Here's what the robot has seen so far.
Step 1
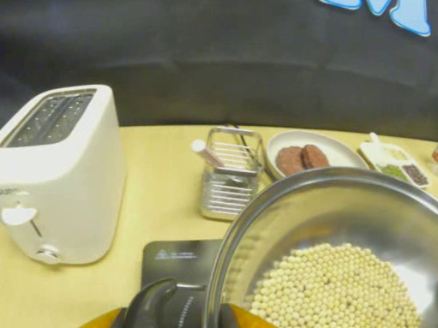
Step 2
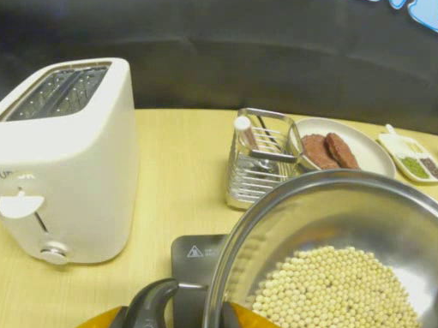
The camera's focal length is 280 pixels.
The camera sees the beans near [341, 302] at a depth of 190 mm.
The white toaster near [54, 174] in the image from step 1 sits 205 mm from the camera.
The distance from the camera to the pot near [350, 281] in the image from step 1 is 211 mm.
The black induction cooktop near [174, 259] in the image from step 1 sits 270 mm from the camera.
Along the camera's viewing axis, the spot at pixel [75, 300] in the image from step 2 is 229 mm out.
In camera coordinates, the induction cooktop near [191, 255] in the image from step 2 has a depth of 245 mm.
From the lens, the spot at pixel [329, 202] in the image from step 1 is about 235 mm away.
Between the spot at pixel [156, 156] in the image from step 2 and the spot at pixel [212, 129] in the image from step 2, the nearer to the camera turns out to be the spot at pixel [156, 156] in the image from step 2.
